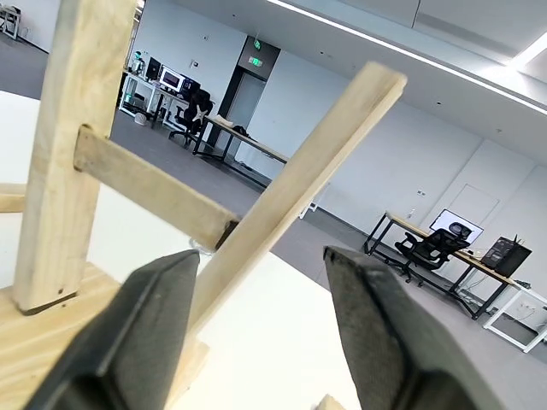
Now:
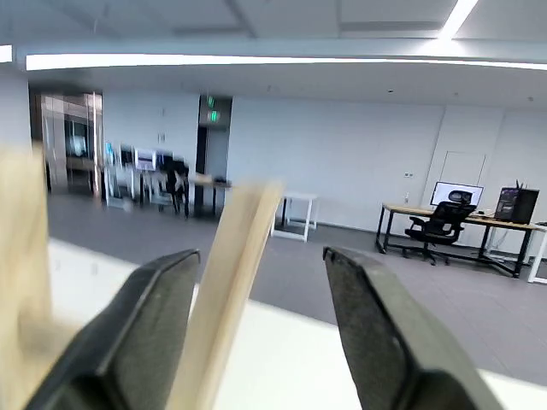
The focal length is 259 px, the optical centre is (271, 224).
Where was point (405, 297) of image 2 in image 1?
on the gripper
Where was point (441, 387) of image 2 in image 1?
on the gripper
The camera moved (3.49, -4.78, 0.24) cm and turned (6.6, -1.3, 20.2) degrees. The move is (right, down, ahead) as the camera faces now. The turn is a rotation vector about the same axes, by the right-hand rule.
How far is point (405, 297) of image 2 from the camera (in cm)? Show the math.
In image 1: it moves with the camera, so can't triangulate
Depth by eye: about 6.5 cm
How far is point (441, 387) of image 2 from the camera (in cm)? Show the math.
In image 1: it moves with the camera, so can't triangulate
Depth by eye: about 5.2 cm
